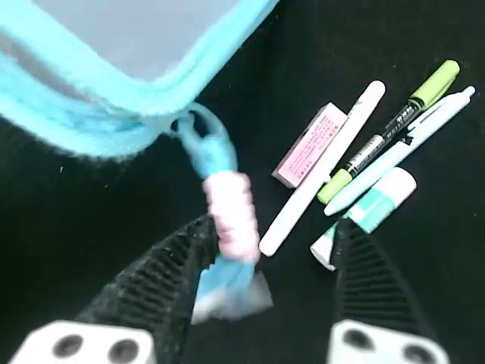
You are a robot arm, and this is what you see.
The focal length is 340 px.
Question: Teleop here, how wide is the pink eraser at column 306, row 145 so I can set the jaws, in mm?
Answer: 18 millimetres

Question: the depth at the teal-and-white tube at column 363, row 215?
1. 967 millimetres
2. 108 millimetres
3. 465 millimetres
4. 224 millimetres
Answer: 4. 224 millimetres

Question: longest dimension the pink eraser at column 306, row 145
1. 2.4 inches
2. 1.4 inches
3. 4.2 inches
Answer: 1. 2.4 inches

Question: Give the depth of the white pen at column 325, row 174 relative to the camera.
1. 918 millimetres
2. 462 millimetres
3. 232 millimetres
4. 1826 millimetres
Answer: 3. 232 millimetres

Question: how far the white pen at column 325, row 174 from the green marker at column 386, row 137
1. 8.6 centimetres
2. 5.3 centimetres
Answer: 2. 5.3 centimetres

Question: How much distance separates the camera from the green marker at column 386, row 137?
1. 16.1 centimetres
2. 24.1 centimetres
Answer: 2. 24.1 centimetres

